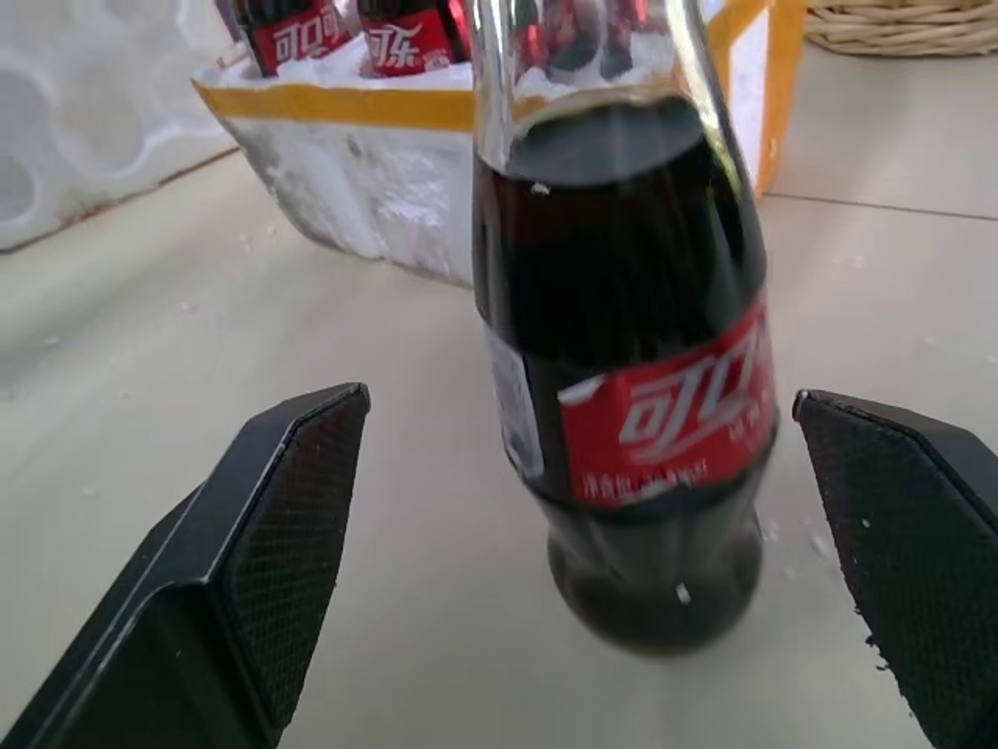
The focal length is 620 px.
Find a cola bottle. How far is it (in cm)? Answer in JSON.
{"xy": [618, 250], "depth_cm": 8.4}
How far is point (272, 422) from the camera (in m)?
0.078
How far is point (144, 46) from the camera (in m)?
0.456
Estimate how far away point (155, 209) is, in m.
0.493
